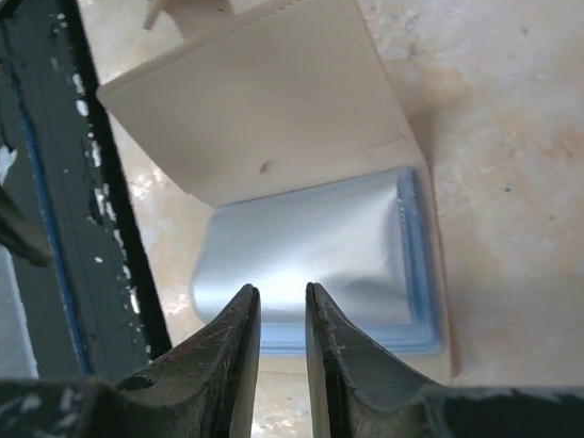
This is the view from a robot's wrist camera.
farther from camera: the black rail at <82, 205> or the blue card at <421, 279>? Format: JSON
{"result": "black rail"}
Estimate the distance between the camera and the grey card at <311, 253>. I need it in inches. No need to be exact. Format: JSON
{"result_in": 7}
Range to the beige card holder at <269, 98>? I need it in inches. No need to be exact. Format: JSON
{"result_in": 6}
